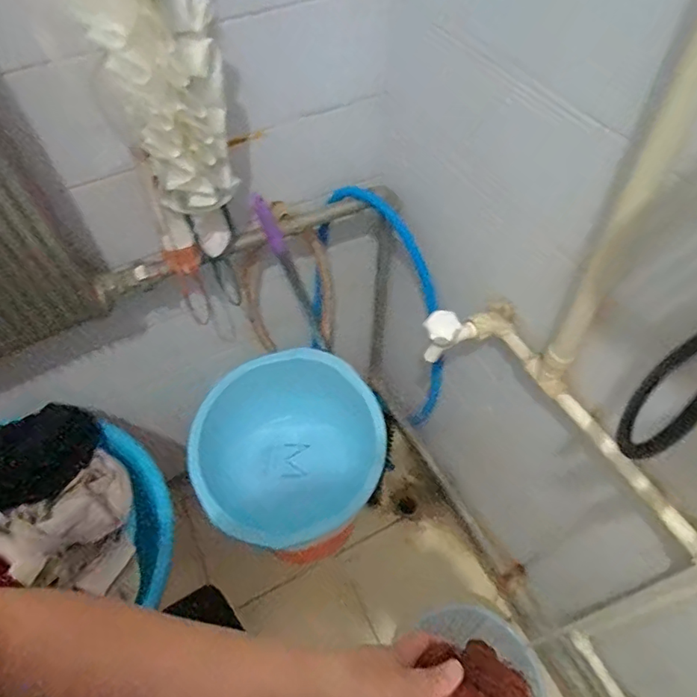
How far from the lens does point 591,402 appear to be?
2.094 feet

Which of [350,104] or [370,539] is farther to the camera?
[370,539]

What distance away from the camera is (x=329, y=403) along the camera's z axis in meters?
1.077

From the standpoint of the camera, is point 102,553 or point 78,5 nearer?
point 78,5

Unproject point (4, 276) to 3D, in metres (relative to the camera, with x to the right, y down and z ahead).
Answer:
(-0.470, -0.098, 0.696)

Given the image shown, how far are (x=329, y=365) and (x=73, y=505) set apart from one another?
1.681ft

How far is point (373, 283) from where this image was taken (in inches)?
41.32

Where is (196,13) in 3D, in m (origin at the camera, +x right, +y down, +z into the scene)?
(-0.159, -0.350, 0.527)

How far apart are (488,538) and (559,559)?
0.217m

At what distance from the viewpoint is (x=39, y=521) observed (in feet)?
2.245

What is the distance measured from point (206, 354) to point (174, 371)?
72mm

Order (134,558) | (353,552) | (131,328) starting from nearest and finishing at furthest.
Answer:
(134,558), (131,328), (353,552)

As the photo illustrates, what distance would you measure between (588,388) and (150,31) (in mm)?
622

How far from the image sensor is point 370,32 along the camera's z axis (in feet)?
2.316

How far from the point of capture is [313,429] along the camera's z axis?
1078 millimetres

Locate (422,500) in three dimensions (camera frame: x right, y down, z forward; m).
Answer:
(0.190, 0.392, 1.343)

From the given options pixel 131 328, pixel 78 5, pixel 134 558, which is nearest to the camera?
pixel 78 5

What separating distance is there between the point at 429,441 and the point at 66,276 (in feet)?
2.699

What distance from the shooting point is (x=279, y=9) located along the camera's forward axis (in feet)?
2.057

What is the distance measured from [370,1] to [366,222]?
13.81 inches

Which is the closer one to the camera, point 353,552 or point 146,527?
point 146,527

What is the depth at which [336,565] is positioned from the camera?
128.0cm

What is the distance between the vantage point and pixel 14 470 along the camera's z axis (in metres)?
0.828
